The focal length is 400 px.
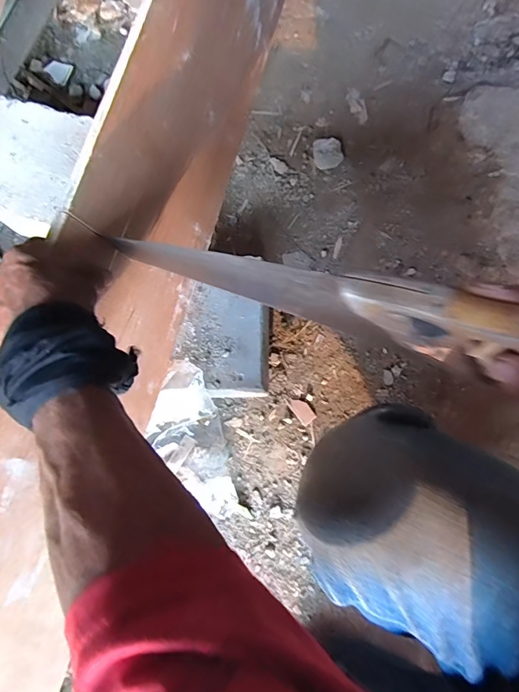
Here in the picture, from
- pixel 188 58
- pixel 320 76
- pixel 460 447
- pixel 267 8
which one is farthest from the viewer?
pixel 320 76

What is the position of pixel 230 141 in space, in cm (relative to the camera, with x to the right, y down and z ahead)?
(-4.4, -30.7, 60.1)

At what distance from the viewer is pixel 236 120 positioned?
621mm

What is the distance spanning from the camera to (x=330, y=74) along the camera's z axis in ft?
2.436

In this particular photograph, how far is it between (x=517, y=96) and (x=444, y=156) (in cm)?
14.6

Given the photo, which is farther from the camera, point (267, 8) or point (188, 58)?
point (267, 8)

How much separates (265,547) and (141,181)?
553 mm

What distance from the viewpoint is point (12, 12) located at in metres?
0.825

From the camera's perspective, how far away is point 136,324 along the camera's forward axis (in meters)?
0.480

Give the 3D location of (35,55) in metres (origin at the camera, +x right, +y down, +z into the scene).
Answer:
(-0.455, -0.590, 0.810)

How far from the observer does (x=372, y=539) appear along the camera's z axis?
24.3 centimetres

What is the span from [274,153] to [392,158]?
0.693ft

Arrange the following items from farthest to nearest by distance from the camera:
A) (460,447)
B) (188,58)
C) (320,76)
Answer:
(320,76)
(188,58)
(460,447)

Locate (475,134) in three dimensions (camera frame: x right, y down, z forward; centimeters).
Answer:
(35.6, -34.7, 65.7)

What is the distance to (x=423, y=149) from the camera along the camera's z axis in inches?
27.40

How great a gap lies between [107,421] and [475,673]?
30.9 cm

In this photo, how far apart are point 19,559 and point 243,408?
1.183ft

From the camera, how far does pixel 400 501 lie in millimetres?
246

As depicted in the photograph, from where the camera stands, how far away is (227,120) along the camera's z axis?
1.927 feet

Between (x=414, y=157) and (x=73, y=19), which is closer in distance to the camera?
(x=414, y=157)

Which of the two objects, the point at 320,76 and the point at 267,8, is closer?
the point at 267,8

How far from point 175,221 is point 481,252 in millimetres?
469

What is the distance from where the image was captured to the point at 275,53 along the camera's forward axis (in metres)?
0.759
